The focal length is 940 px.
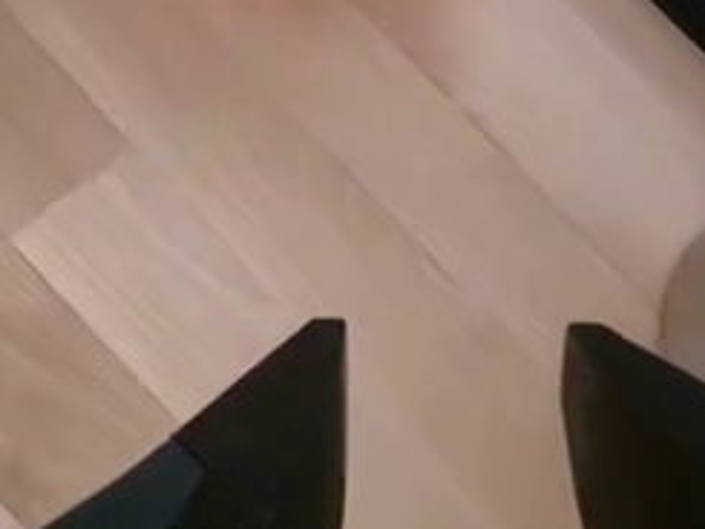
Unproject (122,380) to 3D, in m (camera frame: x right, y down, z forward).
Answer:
(-0.066, 0.033, 0.269)

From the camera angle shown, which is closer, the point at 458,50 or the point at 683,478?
the point at 683,478

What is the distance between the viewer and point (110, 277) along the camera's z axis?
0.28 meters

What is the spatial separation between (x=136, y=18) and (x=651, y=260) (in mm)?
197

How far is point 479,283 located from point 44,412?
0.459 feet

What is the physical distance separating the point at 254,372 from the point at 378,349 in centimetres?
20.3

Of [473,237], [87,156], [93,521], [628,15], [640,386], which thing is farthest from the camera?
[628,15]

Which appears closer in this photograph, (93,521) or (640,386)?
(93,521)

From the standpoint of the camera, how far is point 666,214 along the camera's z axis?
1.105 ft

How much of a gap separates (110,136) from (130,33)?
0.04 meters

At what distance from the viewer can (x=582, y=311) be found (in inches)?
12.42

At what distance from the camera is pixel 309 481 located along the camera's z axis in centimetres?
7.8

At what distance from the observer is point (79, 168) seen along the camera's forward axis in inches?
11.22

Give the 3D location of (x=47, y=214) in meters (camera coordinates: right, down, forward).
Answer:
(-0.091, -0.015, 0.278)

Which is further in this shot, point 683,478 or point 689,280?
point 689,280

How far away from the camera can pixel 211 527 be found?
6.2 centimetres

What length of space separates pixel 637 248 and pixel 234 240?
0.14 meters

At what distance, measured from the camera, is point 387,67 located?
12.80 inches

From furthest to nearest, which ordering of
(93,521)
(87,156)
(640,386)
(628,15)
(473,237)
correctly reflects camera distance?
(628,15)
(473,237)
(87,156)
(640,386)
(93,521)

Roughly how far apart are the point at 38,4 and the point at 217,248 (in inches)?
3.94

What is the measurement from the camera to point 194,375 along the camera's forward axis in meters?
0.27

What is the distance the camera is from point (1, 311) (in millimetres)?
266

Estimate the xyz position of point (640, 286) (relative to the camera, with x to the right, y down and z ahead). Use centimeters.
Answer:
(10.1, 0.7, 32.4)
